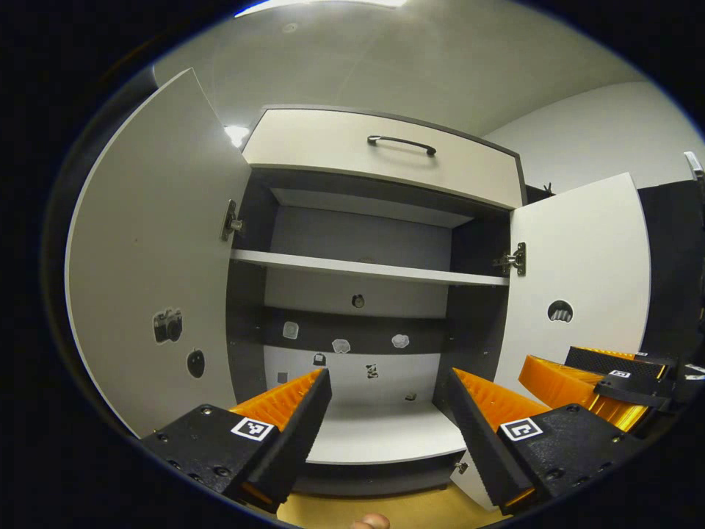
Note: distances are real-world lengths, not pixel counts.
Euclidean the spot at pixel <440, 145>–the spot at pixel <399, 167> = 63 millimeters.
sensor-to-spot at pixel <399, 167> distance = 198 millimeters.
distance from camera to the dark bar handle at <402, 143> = 203 millimeters.
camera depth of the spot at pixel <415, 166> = 200 millimeters.
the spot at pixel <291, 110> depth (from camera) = 201 millimeters.
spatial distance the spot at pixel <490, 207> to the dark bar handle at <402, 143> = 118 millimeters.
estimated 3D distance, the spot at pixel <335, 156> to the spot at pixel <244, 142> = 100 millimeters.
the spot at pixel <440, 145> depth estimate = 207 millimeters.
